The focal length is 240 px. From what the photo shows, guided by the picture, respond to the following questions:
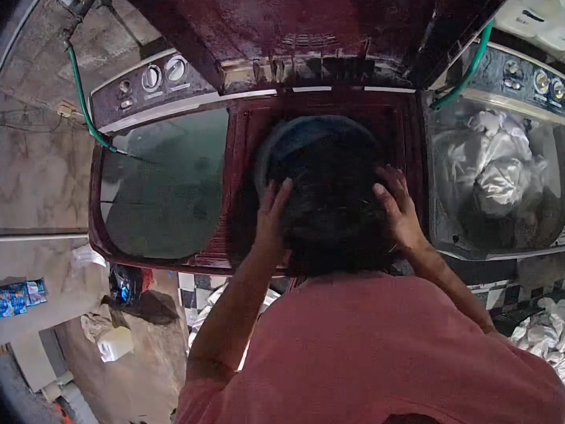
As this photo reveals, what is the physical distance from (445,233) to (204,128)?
0.901 meters

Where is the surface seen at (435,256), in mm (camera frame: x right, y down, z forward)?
(228, 70, 311)

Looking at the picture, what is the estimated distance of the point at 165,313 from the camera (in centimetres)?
142.5

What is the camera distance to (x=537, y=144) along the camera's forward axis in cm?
42.9

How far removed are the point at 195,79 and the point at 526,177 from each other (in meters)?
0.949

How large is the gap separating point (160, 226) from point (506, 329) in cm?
194.0

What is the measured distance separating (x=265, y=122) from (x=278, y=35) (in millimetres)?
227

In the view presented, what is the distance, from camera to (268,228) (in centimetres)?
36.0

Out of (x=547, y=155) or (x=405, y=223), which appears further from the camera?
(x=547, y=155)

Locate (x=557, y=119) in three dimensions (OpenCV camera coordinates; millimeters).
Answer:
(754, -274, 301)

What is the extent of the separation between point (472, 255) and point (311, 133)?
1.495ft

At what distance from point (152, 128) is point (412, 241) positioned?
0.902 metres

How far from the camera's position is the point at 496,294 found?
43.43 inches

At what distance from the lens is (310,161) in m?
0.497

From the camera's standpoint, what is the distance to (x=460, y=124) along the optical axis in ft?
1.642

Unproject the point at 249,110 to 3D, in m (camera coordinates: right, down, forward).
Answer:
(-0.081, -0.227, 0.515)

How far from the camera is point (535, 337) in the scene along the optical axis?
615 mm

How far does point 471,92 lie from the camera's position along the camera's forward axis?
385 mm

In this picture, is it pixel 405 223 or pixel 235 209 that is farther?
pixel 235 209

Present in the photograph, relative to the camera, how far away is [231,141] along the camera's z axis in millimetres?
513
